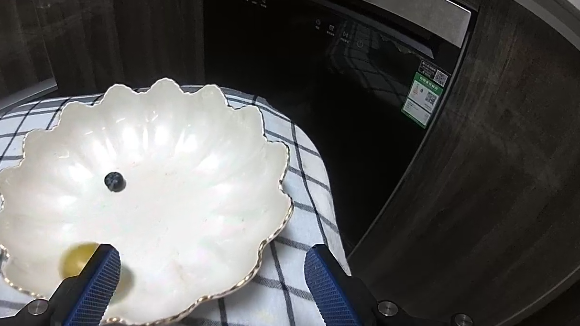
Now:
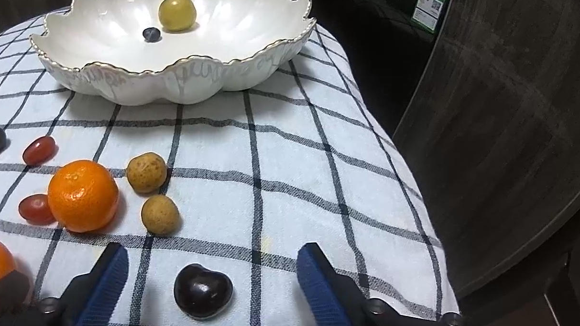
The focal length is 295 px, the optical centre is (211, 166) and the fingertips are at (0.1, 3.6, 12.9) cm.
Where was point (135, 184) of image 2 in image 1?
out of view
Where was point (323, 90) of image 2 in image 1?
[299, 259]
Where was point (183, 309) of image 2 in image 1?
out of view
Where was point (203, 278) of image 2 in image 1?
out of view
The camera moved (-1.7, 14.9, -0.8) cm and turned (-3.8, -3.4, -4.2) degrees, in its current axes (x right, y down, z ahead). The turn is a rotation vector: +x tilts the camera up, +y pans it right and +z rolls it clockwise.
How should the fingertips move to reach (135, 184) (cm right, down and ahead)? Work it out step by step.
Same point in image 1: out of view, so can't triangulate
Depth by eye ≈ 18.4 cm
Right of the camera ≈ -4.9 cm
Down from the camera ≈ 1.1 cm
Offset = (right, down, depth) − fingertips = (-4.9, 1.1, 18.4) − (0.1, 3.6, 12.9) = (-5.0, -2.5, 5.5) cm
Would the fingertips close on that exact spot? no
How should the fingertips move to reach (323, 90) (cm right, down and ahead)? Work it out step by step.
Same point in image 1: (299, 259)
Lens distortion: too large to triangulate
Depth by eye ≈ 26.3 cm
Right of the camera ≈ 10.8 cm
Down from the camera ≈ -7.3 cm
Offset = (right, down, depth) − fingertips = (10.8, -7.3, 26.3) − (0.1, 3.6, 12.9) = (10.7, -10.9, 13.4) cm
Would the fingertips close on that exact spot? no
